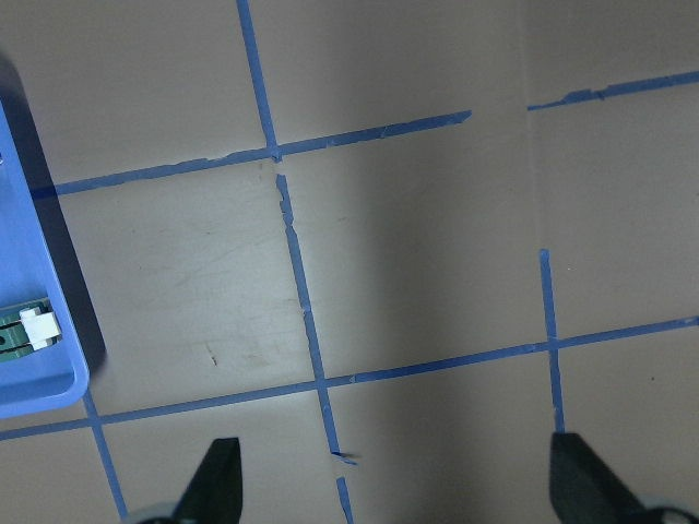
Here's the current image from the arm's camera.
the spot at column 188, row 460 camera depth (mm)	538
depth of the spot at column 668, row 25 (mm)	448
the spot at column 529, row 452 depth (from camera) (mm)	543
nearest pick (the spot at column 532, row 137, the spot at column 513, row 442)	spot at column 532, row 137
